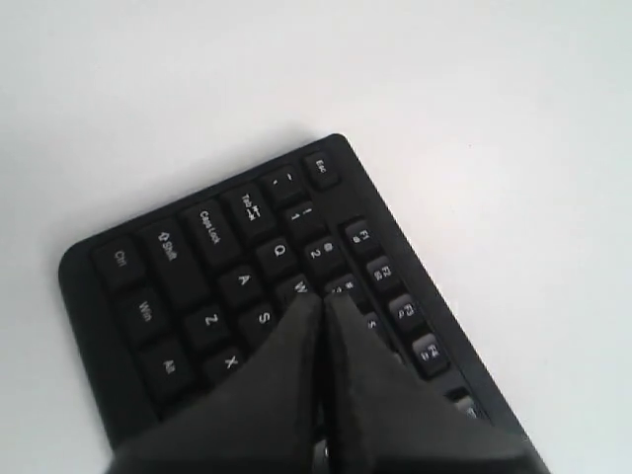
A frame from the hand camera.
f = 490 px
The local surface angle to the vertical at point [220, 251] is 90°.
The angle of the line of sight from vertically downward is 19°.
